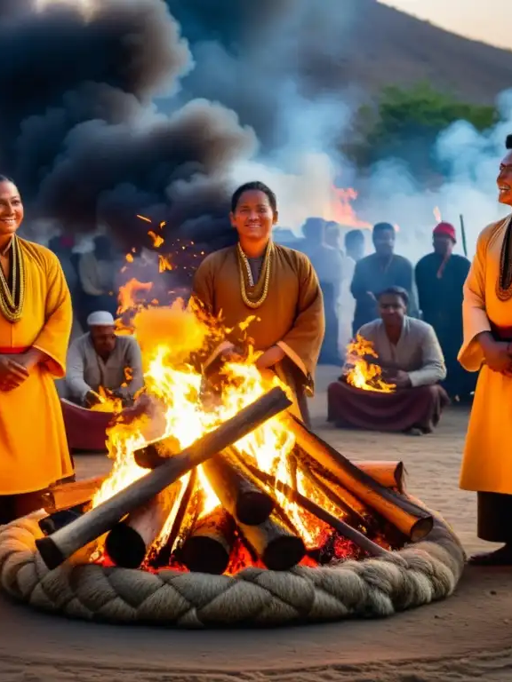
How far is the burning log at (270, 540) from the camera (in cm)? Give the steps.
Edge pixels: (234, 517), (297, 564)
Real span ≈ 34.4 cm
Span in the image = √((297 - 234)² + (564 - 517)²) = 79 px
Focal length ≈ 1000 px
Distance from the camera = focal length × real span / span in the image = 1000 × 34.4 / 79 = 435.4 cm
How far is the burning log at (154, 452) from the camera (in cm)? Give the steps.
Edge pixels: (136, 463), (178, 440)
Real span ≈ 23.0 cm
Span in the image = √((178 - 136)² + (463 - 440)²) = 48 px
Distance from the camera = focal length × real span / span in the image = 1000 × 23.0 / 48 = 479.2 cm
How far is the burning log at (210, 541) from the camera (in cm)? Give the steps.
Edge pixels: (217, 508), (216, 574)
Real span ≈ 29.8 cm
Span in the image = √((217 - 216)² + (574 - 508)²) = 66 px
Distance from the camera = focal length × real span / span in the image = 1000 × 29.8 / 66 = 451.5 cm
